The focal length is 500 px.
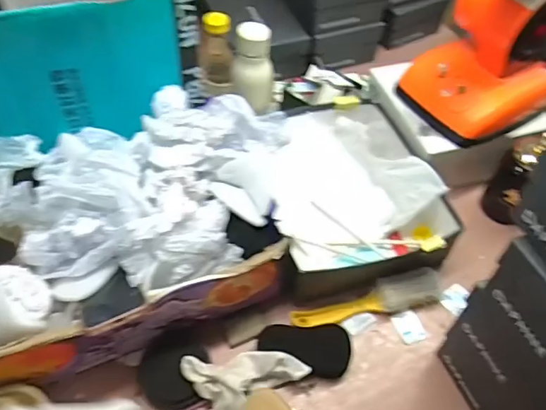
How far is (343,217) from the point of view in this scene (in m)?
0.817

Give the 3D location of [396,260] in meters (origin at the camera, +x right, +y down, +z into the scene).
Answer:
(0.178, 0.080, 0.716)

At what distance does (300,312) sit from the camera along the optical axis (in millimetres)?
692

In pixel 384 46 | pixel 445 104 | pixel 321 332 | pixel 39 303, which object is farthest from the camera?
pixel 384 46

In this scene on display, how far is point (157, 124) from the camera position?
63.8 cm

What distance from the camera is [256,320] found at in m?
0.711

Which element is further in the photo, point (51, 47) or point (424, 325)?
point (424, 325)

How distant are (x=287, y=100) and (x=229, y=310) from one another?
17.50 inches

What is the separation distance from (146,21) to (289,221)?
379 millimetres

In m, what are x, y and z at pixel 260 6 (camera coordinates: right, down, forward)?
(-0.030, -0.466, 1.167)

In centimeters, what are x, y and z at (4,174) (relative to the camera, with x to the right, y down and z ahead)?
(-34.8, -3.9, 64.6)

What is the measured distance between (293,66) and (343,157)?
0.294 metres

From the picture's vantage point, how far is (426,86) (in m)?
0.800

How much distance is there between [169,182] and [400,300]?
14.05 inches

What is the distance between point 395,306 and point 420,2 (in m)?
0.683

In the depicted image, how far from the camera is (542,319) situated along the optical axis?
0.459 metres

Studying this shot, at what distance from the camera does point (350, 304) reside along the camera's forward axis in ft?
2.352

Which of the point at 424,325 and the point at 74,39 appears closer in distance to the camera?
the point at 74,39

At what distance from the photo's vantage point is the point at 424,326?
0.714 meters

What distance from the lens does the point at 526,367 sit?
0.502 meters

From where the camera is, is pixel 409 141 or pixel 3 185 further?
pixel 409 141

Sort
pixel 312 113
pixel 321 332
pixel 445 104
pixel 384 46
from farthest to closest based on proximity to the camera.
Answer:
pixel 384 46, pixel 312 113, pixel 445 104, pixel 321 332

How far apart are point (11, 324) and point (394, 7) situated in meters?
0.895
